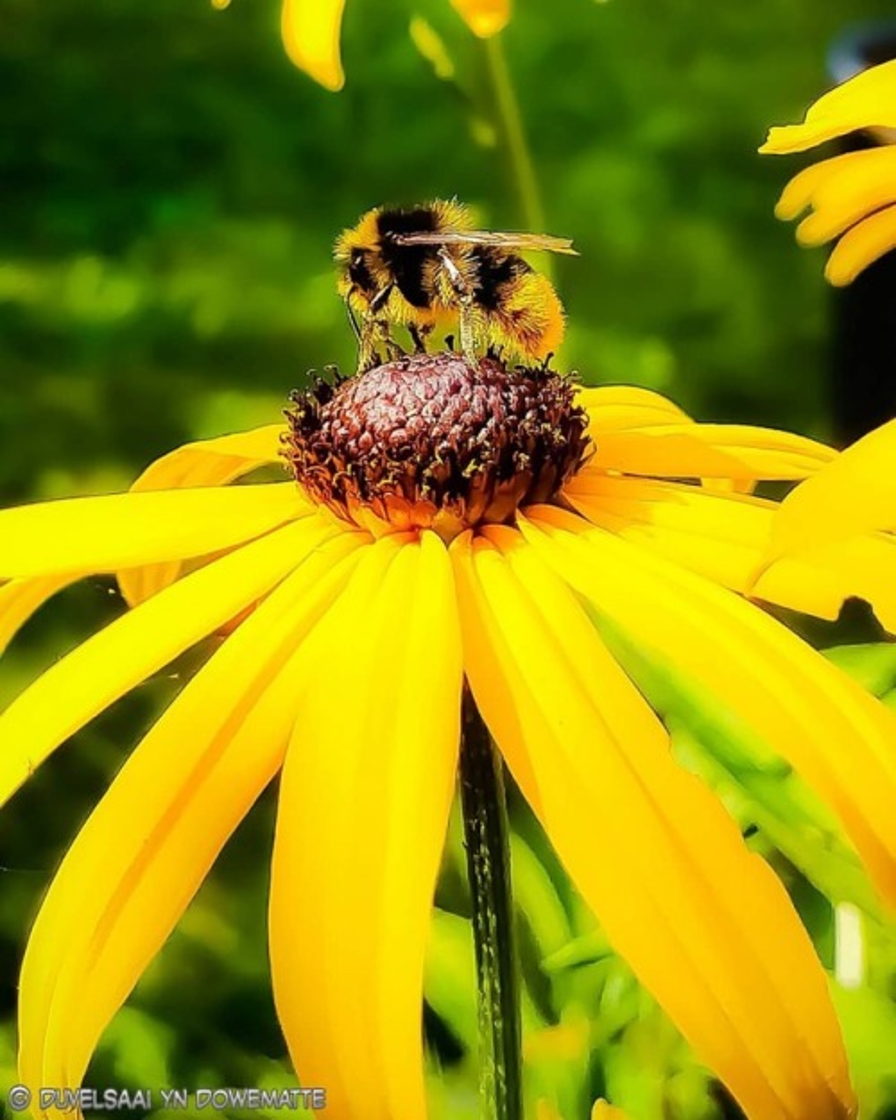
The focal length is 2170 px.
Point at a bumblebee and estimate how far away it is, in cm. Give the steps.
Pixel: (447, 284)
Edges: (336, 258), (561, 307)
Size in the image = sqrt((561 - 336)^2 + (307 - 258)^2) = 230 px
Actual size ≈ 1.5 cm
Distance from the camera = focal length * actual size / size in the image = 2170 * 1.5 / 230 = 14.2 cm
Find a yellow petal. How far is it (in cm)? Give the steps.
Pixel: (368, 834)
Edges: (341, 1113), (400, 538)
Size in the image = sqrt((400 - 341)^2 + (1113 - 538)^2) = 578 px
Actual size ≈ 3.2 cm
Distance from the camera = focal length * actual size / size in the image = 2170 * 3.2 / 578 = 12.0 cm
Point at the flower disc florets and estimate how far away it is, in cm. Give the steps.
Pixel: (436, 439)
Edges: (285, 447), (586, 436)
Size in the image = sqrt((586 - 285)^2 + (447 - 436)^2) = 301 px
Actual size ≈ 1.9 cm
Distance from the camera = focal length * actual size / size in the image = 2170 * 1.9 / 301 = 13.7 cm
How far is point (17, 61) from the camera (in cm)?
16.3
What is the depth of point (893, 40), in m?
0.16
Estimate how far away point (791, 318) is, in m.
0.17
